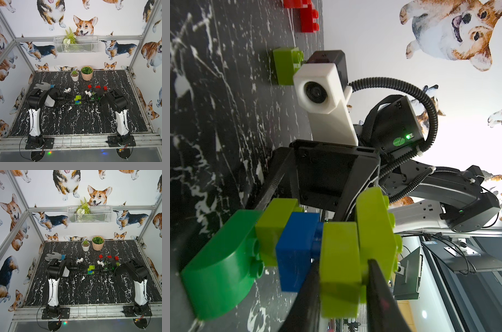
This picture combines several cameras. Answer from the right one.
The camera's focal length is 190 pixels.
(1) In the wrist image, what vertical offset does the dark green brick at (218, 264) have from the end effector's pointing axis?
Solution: 0.007 m up.
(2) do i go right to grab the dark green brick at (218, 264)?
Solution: No.
